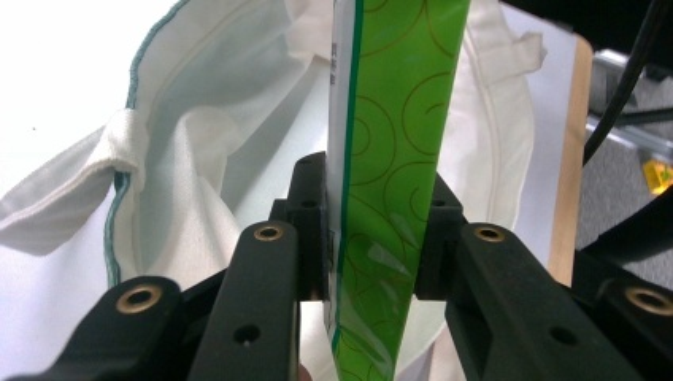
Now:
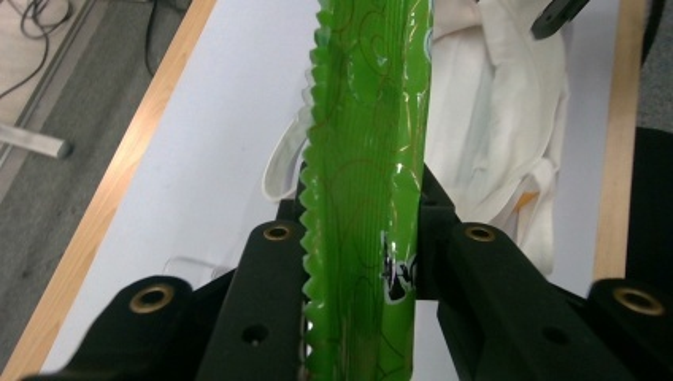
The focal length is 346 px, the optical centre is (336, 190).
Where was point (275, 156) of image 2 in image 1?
[85, 151]
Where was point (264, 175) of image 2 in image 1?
[49, 176]
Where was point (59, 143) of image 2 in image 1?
out of view
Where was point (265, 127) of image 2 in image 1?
[88, 103]
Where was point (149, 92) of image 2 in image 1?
out of view
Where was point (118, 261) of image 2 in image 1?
out of view
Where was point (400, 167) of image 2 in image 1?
moved
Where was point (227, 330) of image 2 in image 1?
on the gripper
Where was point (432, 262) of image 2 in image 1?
on the gripper
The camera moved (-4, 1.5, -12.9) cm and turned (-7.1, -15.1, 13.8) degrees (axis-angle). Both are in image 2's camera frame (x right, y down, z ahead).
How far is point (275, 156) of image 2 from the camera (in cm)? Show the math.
Match in image 1: (85, 151)
Lens distortion: small
Corrected for the turn = (85, 151) rotated by (7.1, 15.1, -13.8) degrees = (195, 159)
Parallax in x = 195 − 275 = -80 px
Pixels from centre = 195 − 336 = -141 px
Depth = (focal length × move right − pixels from centre × move ahead) ÷ parallax = (346 × (-4) − (-141) × (-12.9)) ÷ (-80) = (-1384 − 1818.9) ÷ (-80) = -3202.9 ÷ (-80) = 40.0 cm
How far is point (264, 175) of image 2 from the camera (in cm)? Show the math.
Match in image 1: (49, 176)
Lens distortion: small
Corrected for the turn = (49, 176) rotated by (7.1, 15.1, -13.8) degrees = (176, 187)
Parallax in x = 176 − 264 = -88 px
Pixels from centre = 176 − 336 = -160 px
Depth = (focal length × move right − pixels from centre × move ahead) ÷ parallax = (346 × (-4) − (-160) × (-12.9)) ÷ (-88) = (-1384 − 2064) ÷ (-88) = -3448 ÷ (-88) = 39.2 cm
